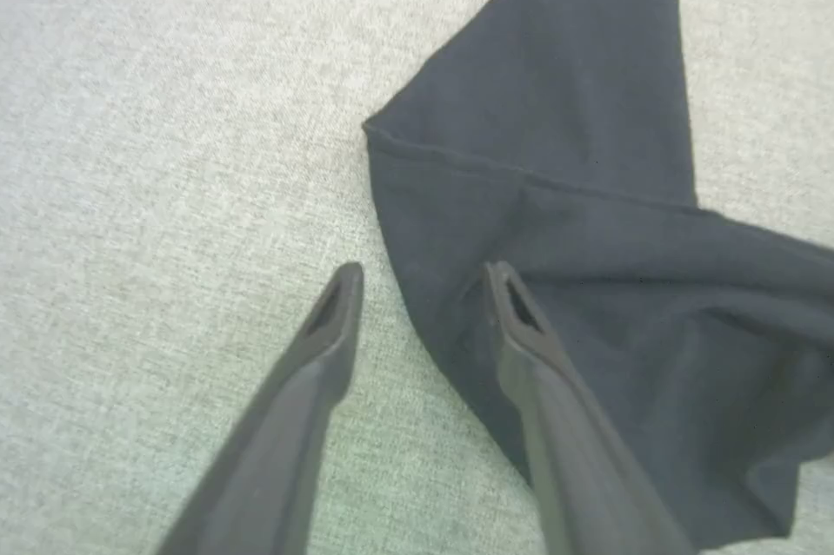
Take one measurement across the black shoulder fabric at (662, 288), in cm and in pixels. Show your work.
Actual size ~ 17.1 cm
Edge pixels: (441, 49), (818, 457)
Size in pixels = sqrt((818 - 441)**2 + (457 - 49)**2) = 556 px
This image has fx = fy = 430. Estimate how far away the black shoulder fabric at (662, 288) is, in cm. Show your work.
Distance = focal length * actual size / size in pixels = 430 * 17.1 / 556 = 13.2 cm
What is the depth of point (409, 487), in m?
0.11
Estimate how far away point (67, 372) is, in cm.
12.2
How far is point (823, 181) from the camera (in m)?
0.14
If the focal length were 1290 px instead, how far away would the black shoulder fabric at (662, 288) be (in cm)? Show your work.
Distance = focal length * actual size / size in pixels = 1290 * 17.1 / 556 = 39.7 cm
